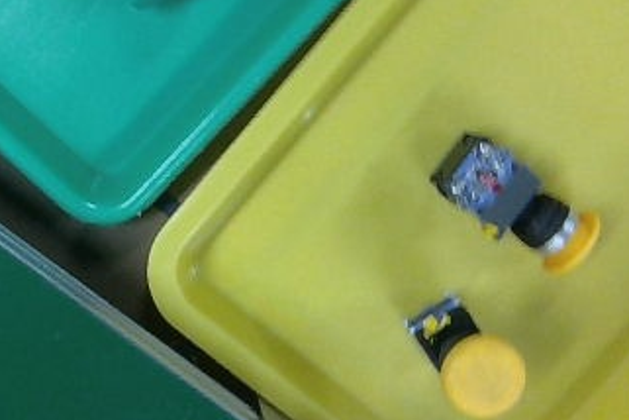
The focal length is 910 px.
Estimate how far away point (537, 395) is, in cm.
48.6
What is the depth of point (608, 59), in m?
0.465
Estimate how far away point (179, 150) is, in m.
0.446
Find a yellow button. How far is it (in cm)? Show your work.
Pixel: (483, 369)
Endpoints: (454, 406), (512, 347)
Size in the image = √((512 − 454)² + (406 − 347)²) = 83 px
True size ≈ 3.7 cm
Depth = focal length × true size / size in the image = 910 × 3.7 / 83 = 40.6 cm
